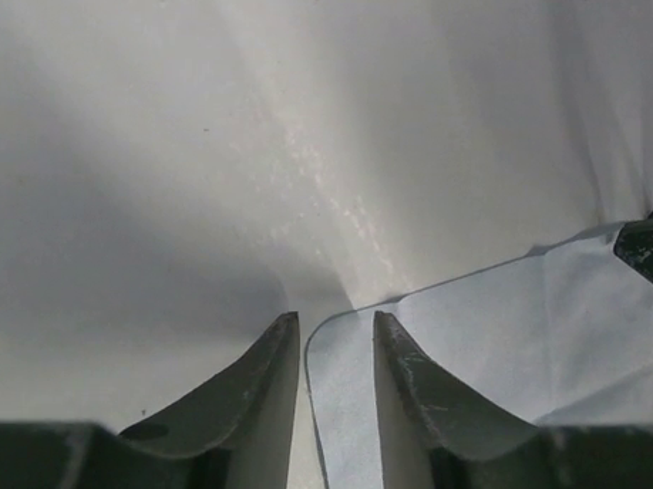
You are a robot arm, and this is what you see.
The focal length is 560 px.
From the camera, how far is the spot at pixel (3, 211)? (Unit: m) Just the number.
0.120
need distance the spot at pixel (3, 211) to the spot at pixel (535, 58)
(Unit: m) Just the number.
0.146
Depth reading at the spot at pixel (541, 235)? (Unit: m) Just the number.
0.179
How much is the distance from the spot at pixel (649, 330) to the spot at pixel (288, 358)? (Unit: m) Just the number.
0.159
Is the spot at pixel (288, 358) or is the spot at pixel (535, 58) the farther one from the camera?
spot at pixel (535, 58)
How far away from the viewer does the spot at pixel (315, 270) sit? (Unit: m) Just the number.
0.151
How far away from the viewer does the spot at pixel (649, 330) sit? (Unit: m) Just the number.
0.210
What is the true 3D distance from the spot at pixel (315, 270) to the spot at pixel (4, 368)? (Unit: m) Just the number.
0.077
